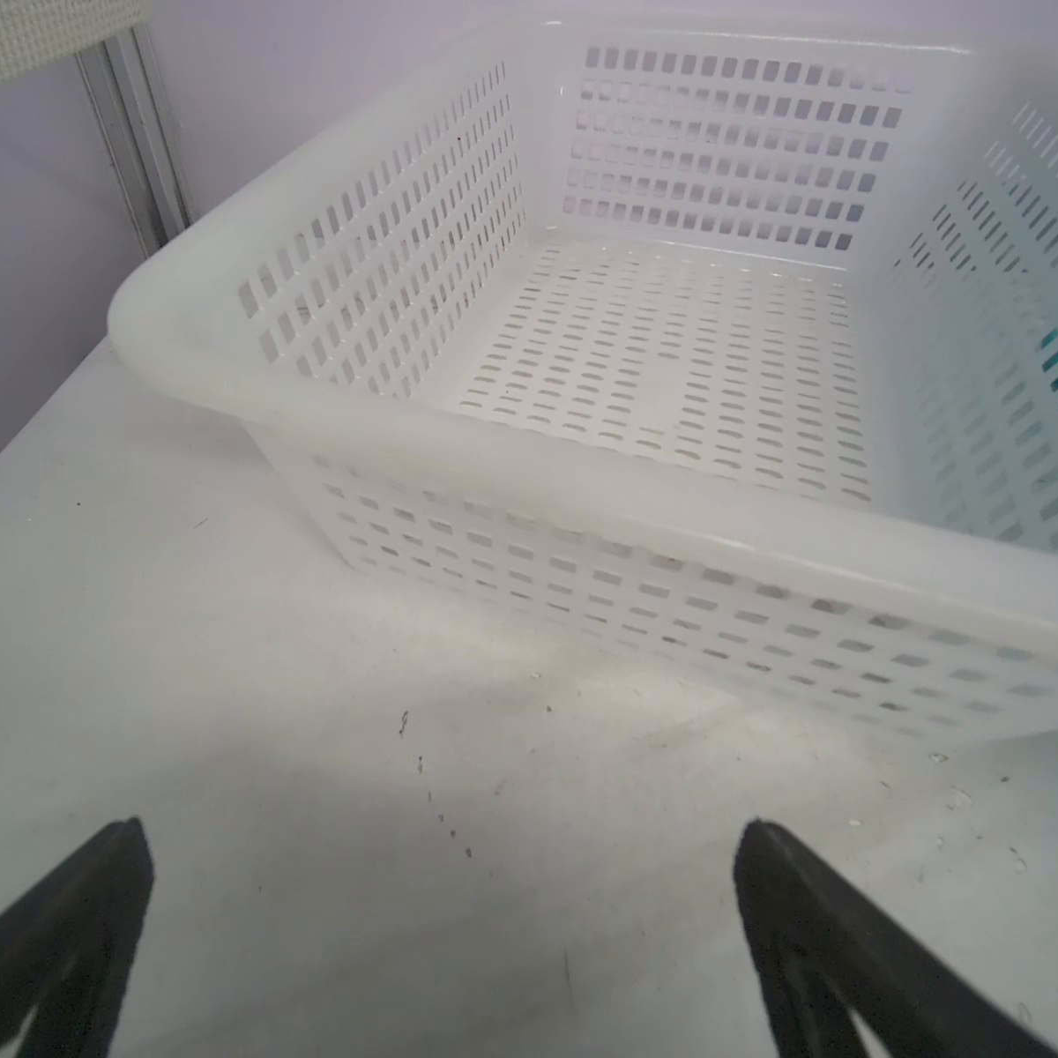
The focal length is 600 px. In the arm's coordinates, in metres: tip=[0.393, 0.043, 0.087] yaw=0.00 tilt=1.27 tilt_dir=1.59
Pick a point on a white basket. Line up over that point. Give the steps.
White basket: pixel (724, 343)
Going straight down, the gripper lands at: (453, 972)
Gap right in the picture: about 0.139 m
Gap up in the picture: about 0.238 m
Picture right, in the arm's axes = (cos(yaw), sin(yaw)) = (cos(0.00), sin(0.00)) = (1.000, 0.000)
Picture up, in the arm's axes = (-sin(yaw), cos(yaw)) = (0.000, 1.000)
Move = gap right * picture right + gap up * picture up = 0.139 * (1.000, 0.000) + 0.238 * (0.000, 1.000) = (0.139, 0.238) m
Target = tip + move = (0.393, 0.043) + (0.139, 0.238) = (0.532, 0.281) m
Length of the move = sqrt(0.139^2 + 0.238^2) = 0.276 m
Lined up before moving (within 0.02 m)? 0.276 >= 0.02, so no
